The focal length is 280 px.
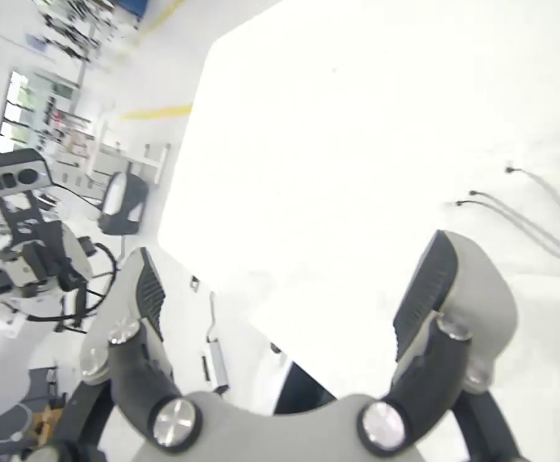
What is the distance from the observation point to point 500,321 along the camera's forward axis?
0.07m

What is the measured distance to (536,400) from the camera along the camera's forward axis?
19.7 centimetres

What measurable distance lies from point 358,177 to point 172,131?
9.911 feet

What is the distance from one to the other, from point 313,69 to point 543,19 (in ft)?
0.92

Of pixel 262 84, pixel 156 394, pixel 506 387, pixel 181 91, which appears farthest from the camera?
pixel 181 91

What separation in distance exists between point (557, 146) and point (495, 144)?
4.1 centimetres

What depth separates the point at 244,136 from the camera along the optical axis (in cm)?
55.5

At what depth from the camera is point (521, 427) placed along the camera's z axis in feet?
0.66

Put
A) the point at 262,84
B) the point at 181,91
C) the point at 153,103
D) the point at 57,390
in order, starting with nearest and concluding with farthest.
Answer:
the point at 262,84, the point at 181,91, the point at 153,103, the point at 57,390

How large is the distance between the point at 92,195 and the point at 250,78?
140.11 inches

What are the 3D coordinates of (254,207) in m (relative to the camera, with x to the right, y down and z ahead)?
(-0.045, -0.042, 0.487)

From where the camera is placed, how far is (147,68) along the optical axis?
3973 mm

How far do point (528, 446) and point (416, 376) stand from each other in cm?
22.9

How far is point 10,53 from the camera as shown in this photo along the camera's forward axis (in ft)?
16.27

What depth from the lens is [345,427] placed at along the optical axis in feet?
0.19

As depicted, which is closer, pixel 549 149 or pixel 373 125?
pixel 549 149

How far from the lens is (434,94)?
0.29 m

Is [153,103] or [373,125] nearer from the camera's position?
[373,125]

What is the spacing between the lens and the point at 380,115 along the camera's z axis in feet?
1.10

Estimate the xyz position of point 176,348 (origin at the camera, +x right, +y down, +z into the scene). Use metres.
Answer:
(-0.768, 0.868, 2.028)

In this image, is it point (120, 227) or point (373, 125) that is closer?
point (373, 125)

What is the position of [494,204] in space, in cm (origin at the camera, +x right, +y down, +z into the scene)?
(18.7, -2.4, 23.7)

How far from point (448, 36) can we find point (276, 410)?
865mm
